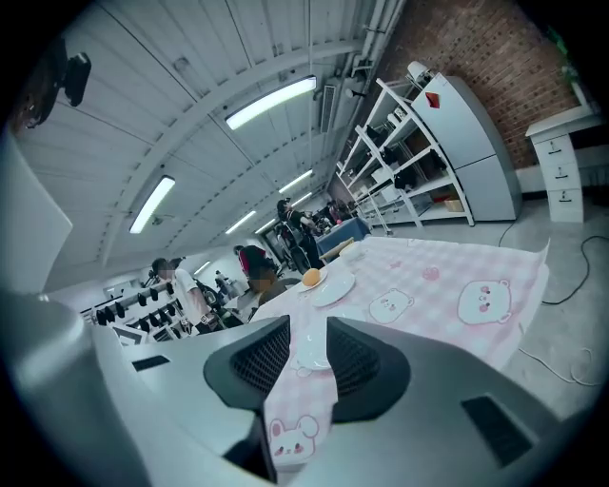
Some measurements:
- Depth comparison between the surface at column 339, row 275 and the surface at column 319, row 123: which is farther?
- In this photo, of the surface at column 339, row 275 and the surface at column 319, row 123, the more distant one is the surface at column 319, row 123.
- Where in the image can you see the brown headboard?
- No brown headboard in view, so I can't say.
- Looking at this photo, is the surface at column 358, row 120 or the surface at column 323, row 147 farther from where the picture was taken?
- Given the surface at column 358, row 120 and the surface at column 323, row 147, the farther one from the lens is the surface at column 323, row 147.
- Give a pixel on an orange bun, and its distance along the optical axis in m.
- column 311, row 277, 0.57 m
